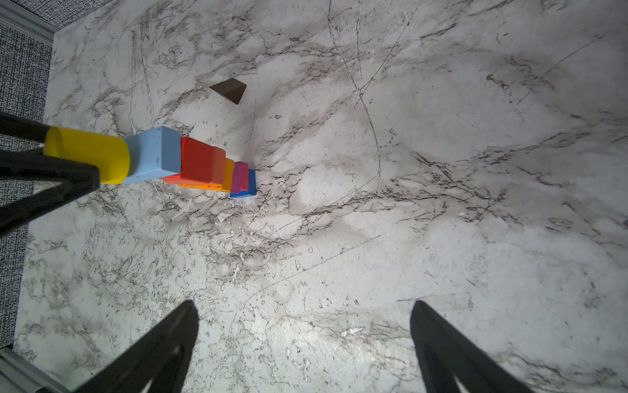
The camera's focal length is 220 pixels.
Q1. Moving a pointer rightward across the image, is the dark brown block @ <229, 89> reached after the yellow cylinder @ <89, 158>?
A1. yes

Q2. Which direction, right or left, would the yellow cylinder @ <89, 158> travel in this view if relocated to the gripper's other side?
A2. right

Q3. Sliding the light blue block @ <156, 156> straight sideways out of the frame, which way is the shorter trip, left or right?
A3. left

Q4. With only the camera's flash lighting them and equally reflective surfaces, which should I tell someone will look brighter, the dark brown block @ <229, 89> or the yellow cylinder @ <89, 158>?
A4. the yellow cylinder

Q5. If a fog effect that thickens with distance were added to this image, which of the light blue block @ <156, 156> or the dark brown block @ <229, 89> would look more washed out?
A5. the dark brown block

